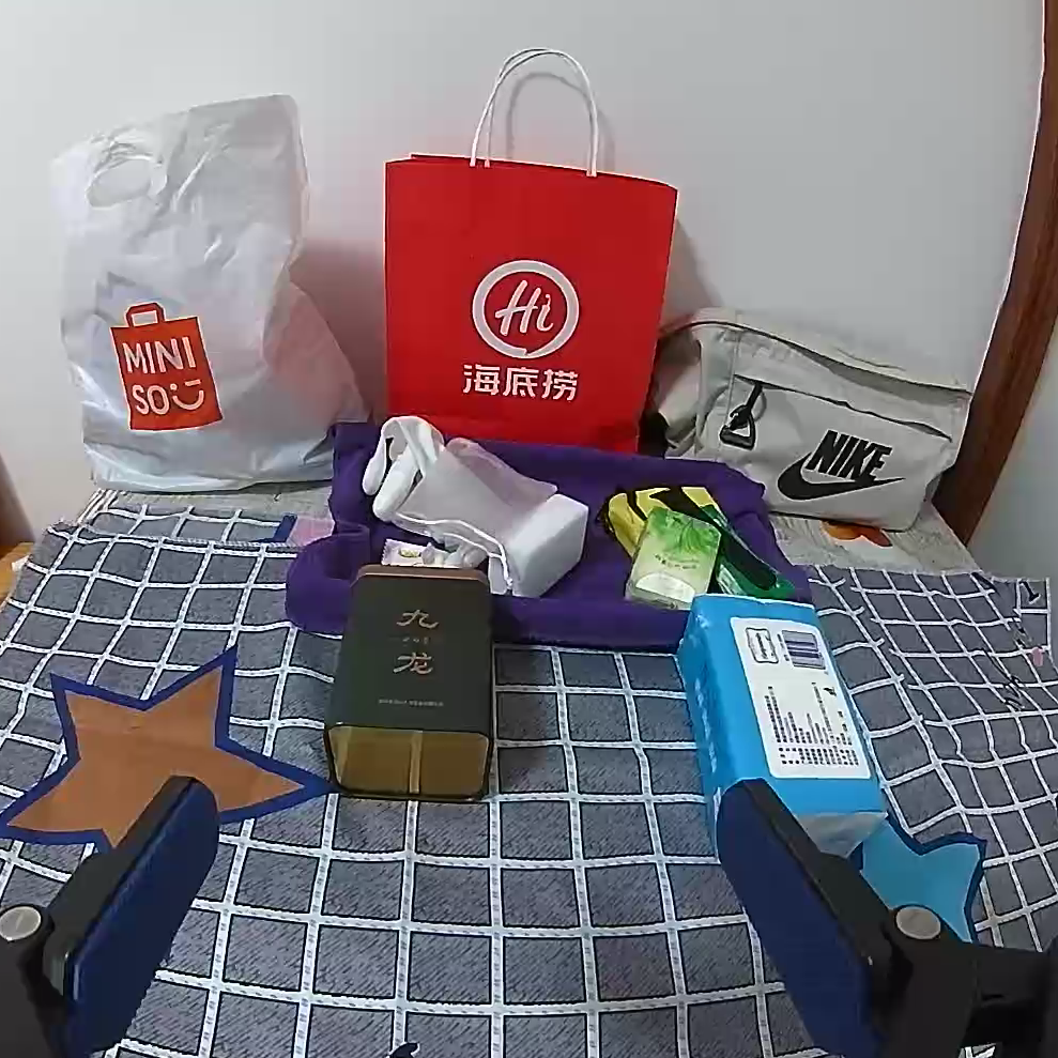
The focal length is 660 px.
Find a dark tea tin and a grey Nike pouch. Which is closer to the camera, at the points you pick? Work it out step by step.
Dark tea tin: at (412, 686), depth ≈ 31.5 cm
Grey Nike pouch: at (822, 424), depth ≈ 52.1 cm
Depths: 31.5 < 52.1
Closer: dark tea tin
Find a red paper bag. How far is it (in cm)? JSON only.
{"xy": [527, 290], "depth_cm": 47.8}
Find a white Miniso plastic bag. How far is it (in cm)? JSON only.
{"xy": [180, 311], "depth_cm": 40.1}
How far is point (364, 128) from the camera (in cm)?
48.0
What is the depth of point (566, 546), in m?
0.45
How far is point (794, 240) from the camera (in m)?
0.54
